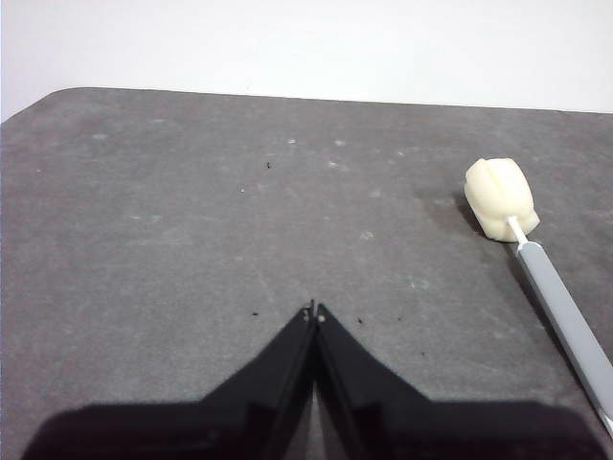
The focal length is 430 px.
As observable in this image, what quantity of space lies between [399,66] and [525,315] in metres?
0.513

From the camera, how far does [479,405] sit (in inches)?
2.26

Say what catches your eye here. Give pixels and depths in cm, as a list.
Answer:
- brush (522, 244): 34.8 cm

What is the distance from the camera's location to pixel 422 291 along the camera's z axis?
0.328 metres

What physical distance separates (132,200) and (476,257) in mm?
315

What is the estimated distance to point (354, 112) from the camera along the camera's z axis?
680 mm

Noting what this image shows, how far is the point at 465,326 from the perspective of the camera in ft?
0.985

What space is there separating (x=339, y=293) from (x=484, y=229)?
0.165 meters

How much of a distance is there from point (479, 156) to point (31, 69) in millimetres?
678

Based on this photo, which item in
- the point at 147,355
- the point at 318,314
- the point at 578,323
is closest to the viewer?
the point at 318,314

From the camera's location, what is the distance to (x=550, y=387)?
26.0cm

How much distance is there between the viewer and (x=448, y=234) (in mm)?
400

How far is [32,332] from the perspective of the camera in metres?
0.269

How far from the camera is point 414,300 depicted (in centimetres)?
31.9

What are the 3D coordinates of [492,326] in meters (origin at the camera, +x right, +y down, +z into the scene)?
(0.124, 0.066, 0.302)

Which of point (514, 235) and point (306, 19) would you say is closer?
point (514, 235)

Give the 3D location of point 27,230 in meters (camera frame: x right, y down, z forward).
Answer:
(-0.235, 0.000, 0.359)

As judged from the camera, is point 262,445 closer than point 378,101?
Yes
